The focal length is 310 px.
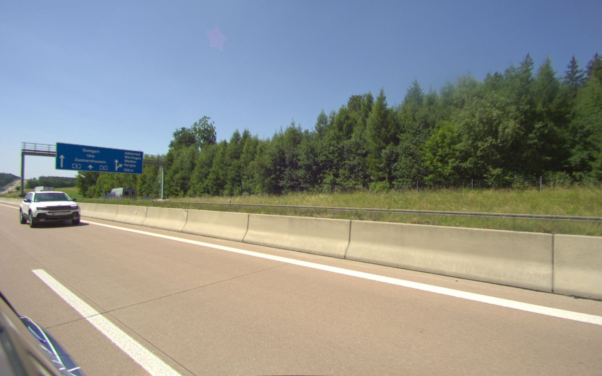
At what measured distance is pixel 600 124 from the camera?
28406 millimetres

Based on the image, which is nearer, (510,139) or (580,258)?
(580,258)

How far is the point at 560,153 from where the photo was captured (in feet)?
96.0

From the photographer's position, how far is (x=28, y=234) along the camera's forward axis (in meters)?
11.4

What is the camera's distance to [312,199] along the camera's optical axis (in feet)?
121

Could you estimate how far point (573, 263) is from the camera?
4.45 m

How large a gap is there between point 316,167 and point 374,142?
8873 millimetres

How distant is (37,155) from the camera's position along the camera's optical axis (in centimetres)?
4576

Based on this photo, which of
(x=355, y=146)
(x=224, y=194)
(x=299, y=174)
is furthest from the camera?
(x=224, y=194)

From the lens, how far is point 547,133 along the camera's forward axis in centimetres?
2820

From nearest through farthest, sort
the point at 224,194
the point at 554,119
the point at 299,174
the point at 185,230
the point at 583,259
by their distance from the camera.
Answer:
the point at 583,259 → the point at 185,230 → the point at 554,119 → the point at 299,174 → the point at 224,194

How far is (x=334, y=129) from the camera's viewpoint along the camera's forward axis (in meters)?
46.6

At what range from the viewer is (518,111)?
29283 mm

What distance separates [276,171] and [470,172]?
27.5 meters

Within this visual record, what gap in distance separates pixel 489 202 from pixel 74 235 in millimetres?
27040

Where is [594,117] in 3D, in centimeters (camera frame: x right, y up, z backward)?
(2779, 635, -2919)

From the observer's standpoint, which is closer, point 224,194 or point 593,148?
point 593,148

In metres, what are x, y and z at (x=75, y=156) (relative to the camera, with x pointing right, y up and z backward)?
(-34.53, 4.60, -48.95)

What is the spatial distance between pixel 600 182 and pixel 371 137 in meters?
21.3

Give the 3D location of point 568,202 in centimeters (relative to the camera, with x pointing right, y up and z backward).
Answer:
(1897, -108, -2176)

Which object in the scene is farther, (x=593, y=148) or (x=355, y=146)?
(x=355, y=146)

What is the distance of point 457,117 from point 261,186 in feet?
106

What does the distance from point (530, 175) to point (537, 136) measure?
3.70 metres
